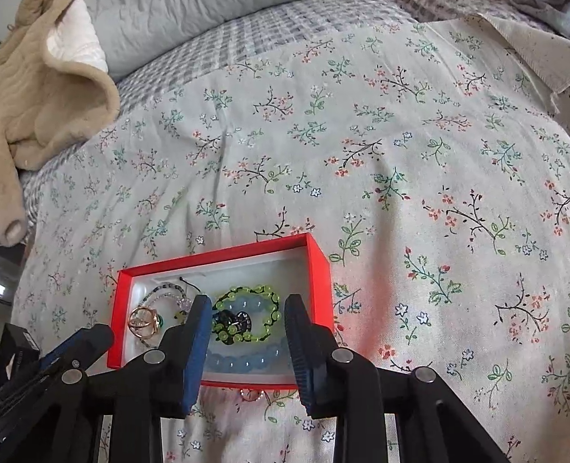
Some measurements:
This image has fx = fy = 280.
Input: Kindly provide the distance between the spot at x=473, y=325 and the spot at x=137, y=130. Give it in cm. No need to be exact.
Output: A string stretched from the spot at x=473, y=325 to the spot at x=137, y=130 would measure 51 centimeters.
Input: Kindly provide the distance between the spot at x=71, y=284 and the spot at x=246, y=57. Give it in cm. No need to be exact.
Output: A string stretched from the spot at x=71, y=284 to the spot at x=246, y=57 would measure 44 centimeters.
Input: Kindly provide the distance between the spot at x=282, y=392 and the spot at x=349, y=7. Give it in cm. No need to be exact.
Output: A string stretched from the spot at x=282, y=392 to the spot at x=349, y=7 would measure 56 centimeters.
Input: What's the distance from my viewpoint to the spot at x=28, y=266? Give it in cm. No need to be exact.
Output: Looking through the camera, the spot at x=28, y=266 is about 43 centimeters away.
Input: What's the distance to the spot at x=282, y=392 from the camera position? Give it in cm. No need to be exact.
Output: From where the picture was taken, the spot at x=282, y=392 is about 19 centimeters away.
Input: I need to know which of the spot at x=473, y=325 and the spot at x=246, y=57 is farther from the camera.
Output: Of the spot at x=473, y=325 and the spot at x=246, y=57, the camera is farther from the spot at x=246, y=57.
Input: Order the spot at x=71, y=284 and the spot at x=349, y=7 by distance to the camera: which is closest?
Output: The spot at x=71, y=284 and the spot at x=349, y=7 differ in depth, and the closer of them is the spot at x=71, y=284.
Input: Would you say the spot at x=137, y=130 lies more than 30 centimeters from where the camera is? Reply YES or NO.
Output: YES
